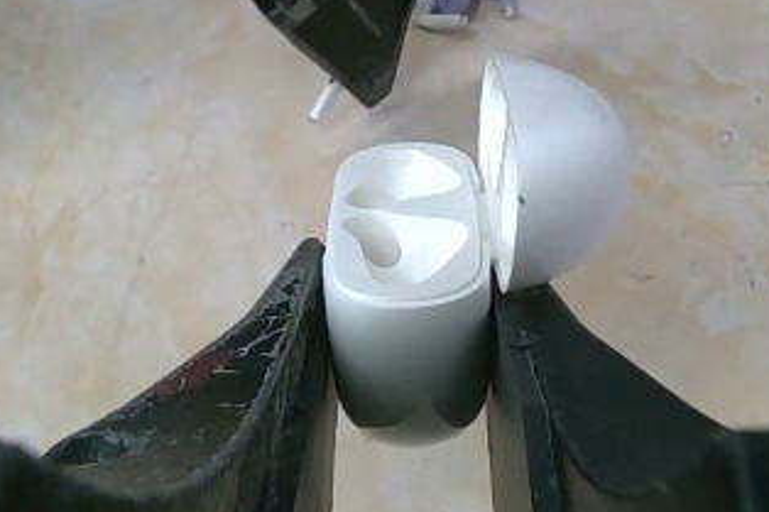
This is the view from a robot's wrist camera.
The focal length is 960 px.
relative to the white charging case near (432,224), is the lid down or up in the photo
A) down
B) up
B

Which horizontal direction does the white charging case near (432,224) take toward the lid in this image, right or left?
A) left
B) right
B

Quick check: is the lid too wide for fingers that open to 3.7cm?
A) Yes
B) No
B

